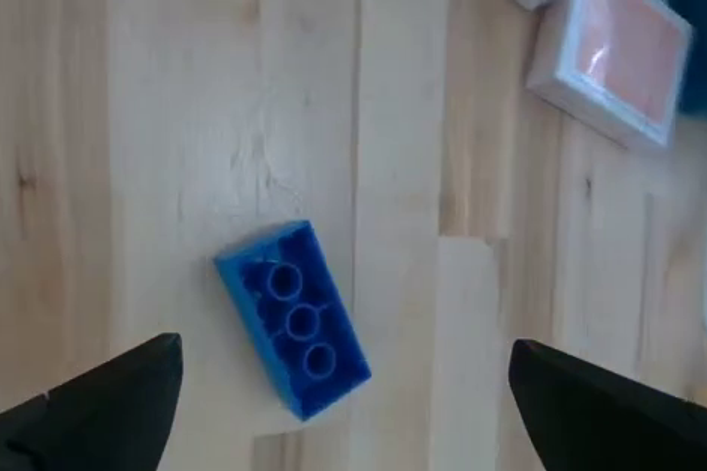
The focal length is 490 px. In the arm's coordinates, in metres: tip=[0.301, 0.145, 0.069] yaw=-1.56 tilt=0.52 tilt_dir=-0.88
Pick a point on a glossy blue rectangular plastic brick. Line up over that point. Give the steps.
Glossy blue rectangular plastic brick: pixel (274, 271)
Going straight down, the gripper lands at: (261, 321)
Error right in the picture: about 0.005 m
Error up in the picture: about 0.017 m
Picture right, in the arm's axes = (cos(yaw), sin(yaw)) = (cos(-1.56), sin(-1.56)) = (0.011, -1.000)
Picture up, in the arm's axes = (-sin(yaw), cos(yaw)) = (1.000, 0.011)
Move = error right * picture right + error up * picture up = 0.005 * (0.011, -1.000) + 0.017 * (1.000, 0.011) = (0.017, -0.005) m
New position = tip + move = (0.301, 0.145) + (0.017, -0.005) = (0.318, 0.140) m
Distance to move = sqrt(0.017^2 + (-0.005)^2) = 0.018 m
Lined up already (within 0.02 m)? 0.018 < 0.02, so yes
